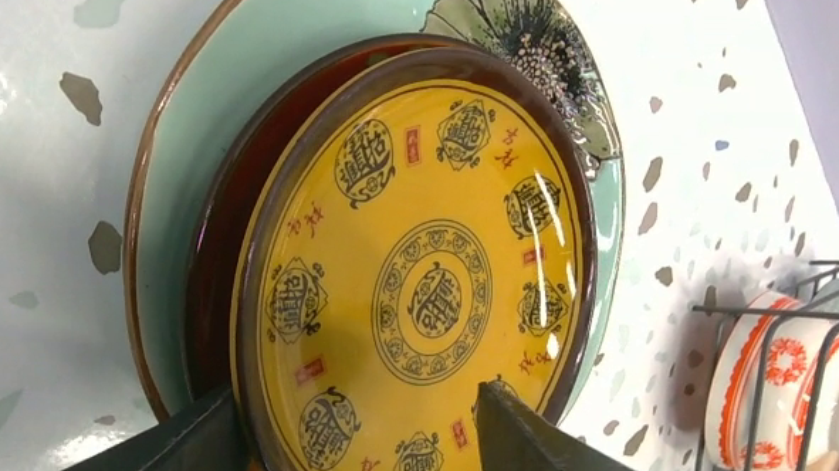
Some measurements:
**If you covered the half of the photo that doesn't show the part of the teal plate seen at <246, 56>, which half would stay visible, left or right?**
Left

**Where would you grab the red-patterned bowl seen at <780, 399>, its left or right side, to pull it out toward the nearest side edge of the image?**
Right

